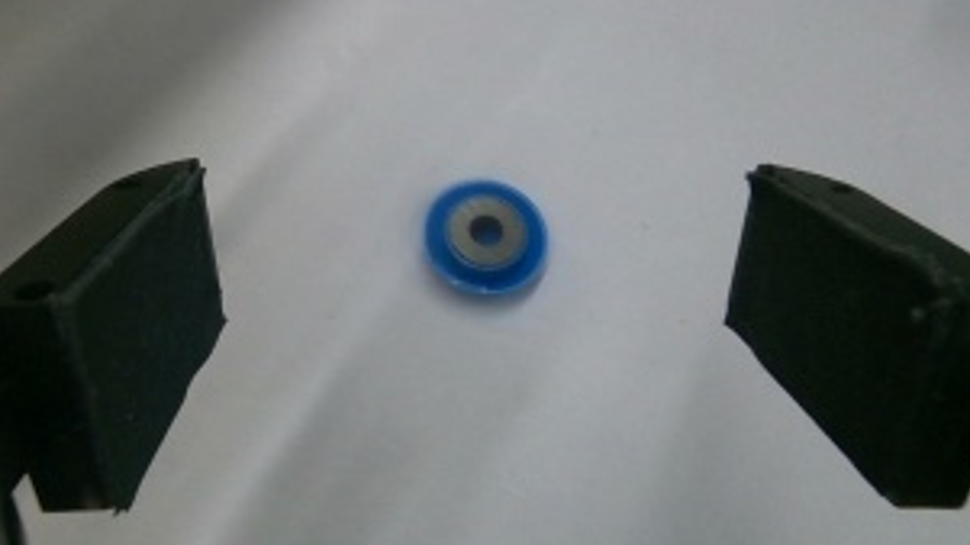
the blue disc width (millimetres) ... 28
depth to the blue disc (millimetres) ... 167
